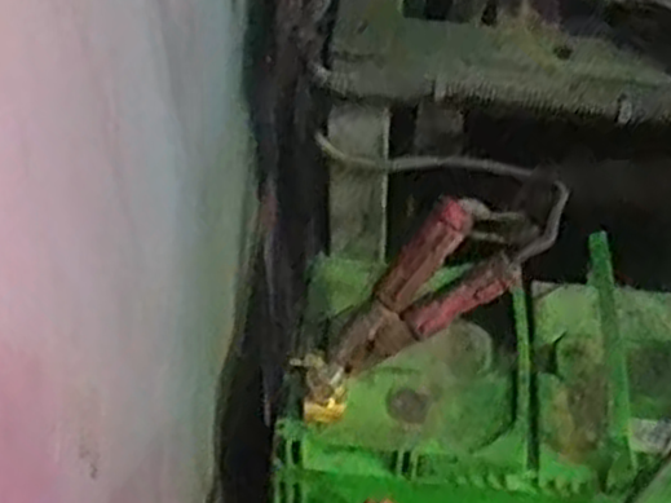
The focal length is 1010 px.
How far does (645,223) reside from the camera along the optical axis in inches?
29.57

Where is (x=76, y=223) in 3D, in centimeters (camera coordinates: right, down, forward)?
(-8.9, -0.9, 35.8)

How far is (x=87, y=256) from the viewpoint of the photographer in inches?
14.61

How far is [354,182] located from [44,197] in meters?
0.363

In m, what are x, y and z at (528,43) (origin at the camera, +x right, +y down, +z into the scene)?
(0.117, -0.125, 0.612)

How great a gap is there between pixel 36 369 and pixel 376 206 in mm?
379

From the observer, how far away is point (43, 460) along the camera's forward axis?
33.9cm

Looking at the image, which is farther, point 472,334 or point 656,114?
point 472,334

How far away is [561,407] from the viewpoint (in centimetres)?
60.1

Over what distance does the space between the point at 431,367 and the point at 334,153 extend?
149 mm

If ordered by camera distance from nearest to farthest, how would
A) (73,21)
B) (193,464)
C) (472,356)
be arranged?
1. (73,21)
2. (193,464)
3. (472,356)

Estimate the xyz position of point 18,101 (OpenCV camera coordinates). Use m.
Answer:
(-0.090, -0.042, 0.299)

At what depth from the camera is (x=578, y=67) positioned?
0.609 metres

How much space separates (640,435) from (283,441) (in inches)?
8.53

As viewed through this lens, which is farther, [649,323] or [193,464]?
[649,323]

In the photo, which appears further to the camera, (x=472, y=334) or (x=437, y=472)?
(x=472, y=334)

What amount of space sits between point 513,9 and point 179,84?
9.62 inches

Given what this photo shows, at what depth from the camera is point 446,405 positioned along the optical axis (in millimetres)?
623

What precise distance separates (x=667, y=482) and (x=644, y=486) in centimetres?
1.4

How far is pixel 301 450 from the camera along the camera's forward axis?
59.2 cm

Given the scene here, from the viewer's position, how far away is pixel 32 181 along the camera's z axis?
0.315 metres

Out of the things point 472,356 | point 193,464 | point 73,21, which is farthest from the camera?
point 472,356

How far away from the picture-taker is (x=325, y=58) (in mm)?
599
